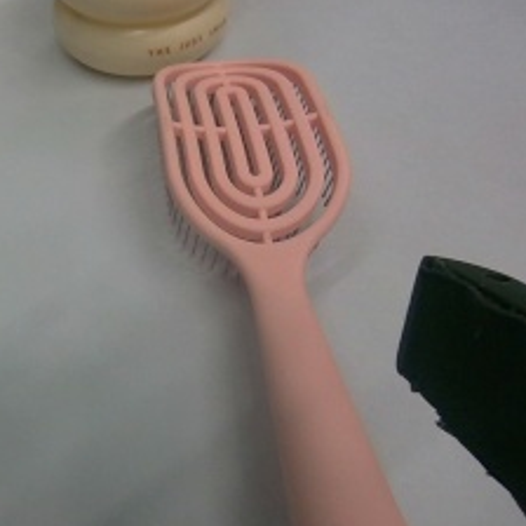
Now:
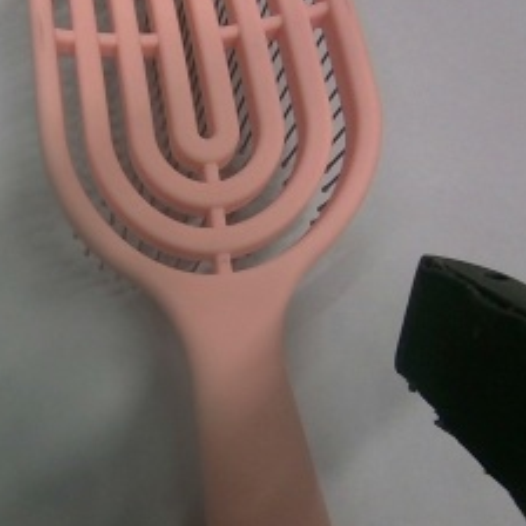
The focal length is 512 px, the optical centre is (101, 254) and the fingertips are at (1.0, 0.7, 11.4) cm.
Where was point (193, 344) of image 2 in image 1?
[252, 279]
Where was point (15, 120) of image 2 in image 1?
[134, 183]
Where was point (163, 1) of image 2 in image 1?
[228, 112]
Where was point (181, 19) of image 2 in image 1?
[238, 122]
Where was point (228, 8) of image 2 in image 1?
[264, 117]
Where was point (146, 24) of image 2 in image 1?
[219, 122]
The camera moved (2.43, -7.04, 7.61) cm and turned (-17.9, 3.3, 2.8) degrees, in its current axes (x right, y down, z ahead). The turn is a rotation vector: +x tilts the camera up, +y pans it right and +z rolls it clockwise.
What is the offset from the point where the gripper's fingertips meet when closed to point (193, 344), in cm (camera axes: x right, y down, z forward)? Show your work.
Match in image 1: (252, 279)
Lens distortion: small
With the camera's turn undone = (252, 279) rotated by (17.9, -3.3, -2.8) degrees = (222, 110)
Parallax in y = 110 - 344 = -234 px
Pixels from centre = 110 - 254 = -144 px
Depth = (focal length × move down - pixels from centre × move ahead) / parallax = (512 × (-7.04) - (-144) × 7.61) / (-234) = (-3604.48 - (-1095.84)) / (-234) = -2508.64 / (-234) = 10.7 cm
Right of the camera = (x - centre x) × depth / focal length = (193 - 101) × 10.7 / 512 = 1.9 cm
Down from the camera = (y - centre y) × depth / focal length = (344 - 254) × 10.7 / 512 = 1.9 cm
From the fingertips = (right, down, depth) - fingertips = (1.9, 1.9, 10.7) - (1.0, 0.7, 11.4) = (0.9, 1.2, -0.7) cm
Would the fingertips close on that exact spot? yes
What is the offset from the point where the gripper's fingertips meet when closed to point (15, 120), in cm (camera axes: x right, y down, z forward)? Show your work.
Match in image 1: (134, 183)
Lens distortion: small
With the camera's turn undone = (134, 183) rotated by (17.9, -3.3, -2.8) degrees = (98, 6)
Parallax in y = 6 - 120 = -114 px
Pixels from centre = 6 - 254 = -248 px
Depth = (focal length × move down - pixels from centre × move ahead) / parallax = (512 × (-7.04) - (-248) × 7.61) / (-114) = (-3604.48 - (-1887.28)) / (-114) = -1717.2 / (-114) = 15.1 cm
Right of the camera = (x - centre x) × depth / focal length = (15 - 101) × 15.1 / 512 = -2.5 cm
Down from the camera = (y - centre y) × depth / focal length = (120 - 254) × 15.1 / 512 = -4.0 cm
From the fingertips = (right, down, depth) - fingertips = (-2.5, -4.0, 15.1) - (1.0, 0.7, 11.4) = (-3.5, -4.7, 3.7) cm
Would the fingertips close on that exact spot? no
